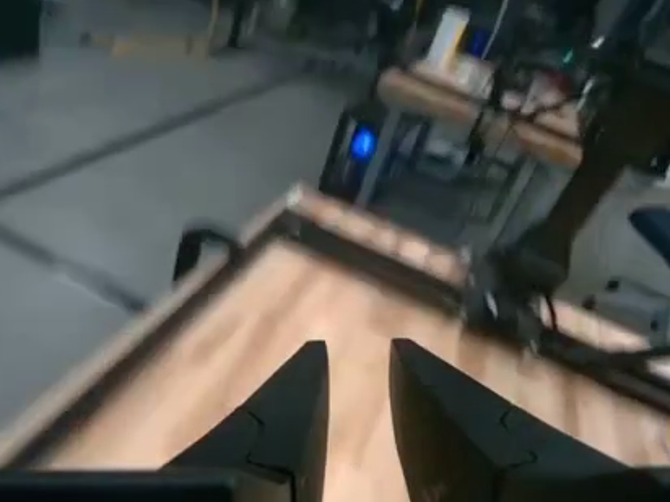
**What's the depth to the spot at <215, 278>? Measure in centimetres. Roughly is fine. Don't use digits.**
Seventy centimetres.

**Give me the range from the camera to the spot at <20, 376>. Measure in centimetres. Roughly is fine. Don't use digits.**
One hundred forty-three centimetres.

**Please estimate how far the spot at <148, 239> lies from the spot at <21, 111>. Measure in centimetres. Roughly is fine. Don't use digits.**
One hundred twenty-five centimetres.

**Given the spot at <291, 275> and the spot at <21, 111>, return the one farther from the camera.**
The spot at <21, 111>.

